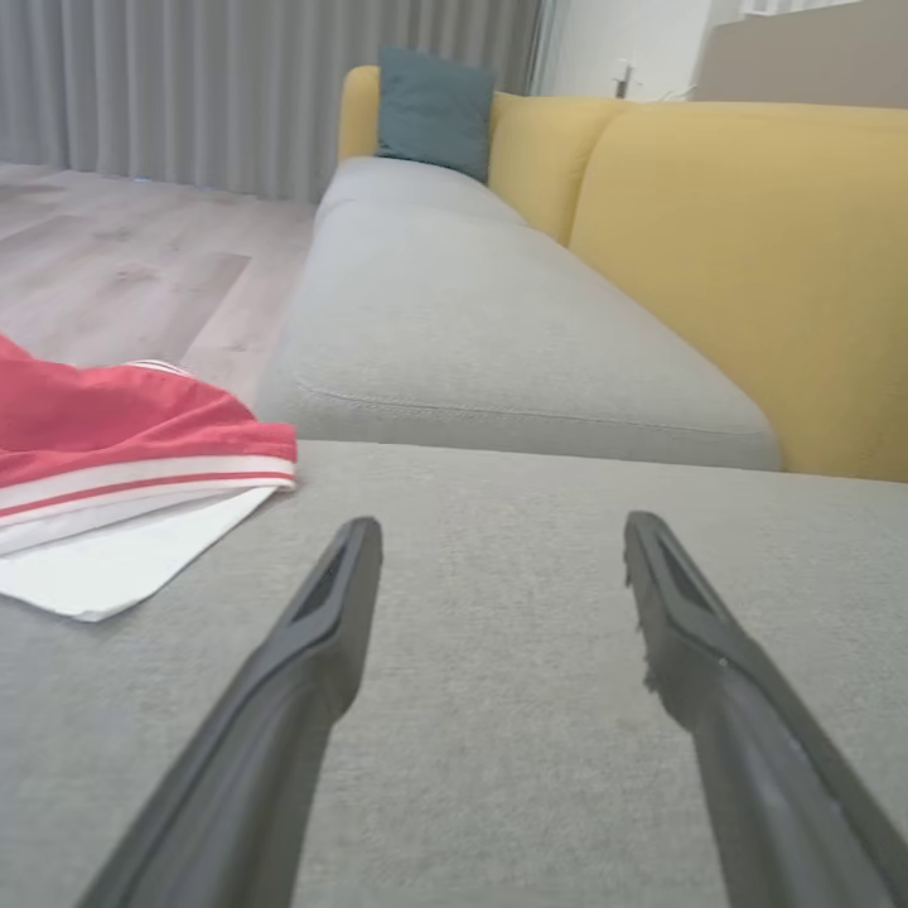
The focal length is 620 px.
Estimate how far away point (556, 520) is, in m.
0.35
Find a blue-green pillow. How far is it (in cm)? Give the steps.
Location: (434, 90)
Edges: (380, 99), (488, 126)
Apparent size = sqrt((488 - 380)^2 + (126 - 99)^2) = 111 px
Real size ≈ 42.9 cm
Depth = focal length * real size / apparent size = 620 * 42.9 / 111 = 239.6 cm
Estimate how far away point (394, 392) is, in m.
0.56
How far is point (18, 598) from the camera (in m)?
0.23
